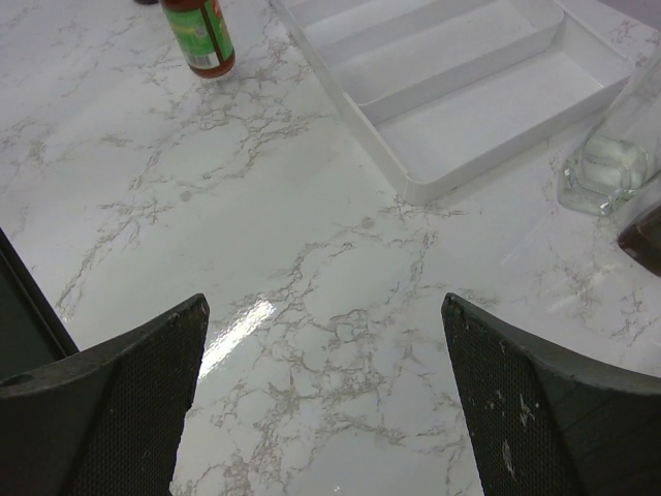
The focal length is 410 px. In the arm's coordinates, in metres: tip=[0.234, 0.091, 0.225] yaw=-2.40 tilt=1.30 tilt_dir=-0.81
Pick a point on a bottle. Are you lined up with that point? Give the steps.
Bottle: at (196, 21)
Where the gripper would land, going straight down: (340, 378)
Offset right in the picture ≈ -0.130 m
Offset up in the picture ≈ 0.316 m
Picture right, in the arm's axes = (cos(yaw), sin(yaw)) = (cos(-2.40), sin(-2.40)) = (-0.737, -0.675)
Picture up, in the arm's axes = (-sin(yaw), cos(yaw)) = (0.675, -0.737)
Move = offset right × picture right + offset up × picture up = -0.130 × (-0.737, -0.675) + 0.316 × (0.675, -0.737) = (0.309, -0.145) m
New position = tip + move = (0.234, 0.091) + (0.309, -0.145) = (0.543, -0.054) m
Distance to move = √(0.309² + (-0.145)²) = 0.341 m
Lined up (within 0.02 m)? 0.341 ≥ 0.02, so no
